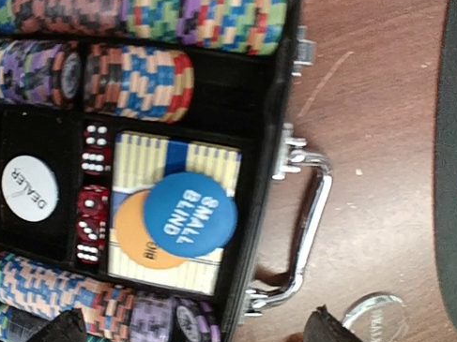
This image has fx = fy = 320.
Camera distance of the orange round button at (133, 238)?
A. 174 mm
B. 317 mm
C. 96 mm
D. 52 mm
A

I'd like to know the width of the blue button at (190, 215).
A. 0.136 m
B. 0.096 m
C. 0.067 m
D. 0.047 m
D

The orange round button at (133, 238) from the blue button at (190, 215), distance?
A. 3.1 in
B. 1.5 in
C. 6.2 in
B

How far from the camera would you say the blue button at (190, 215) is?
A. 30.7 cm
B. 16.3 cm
B

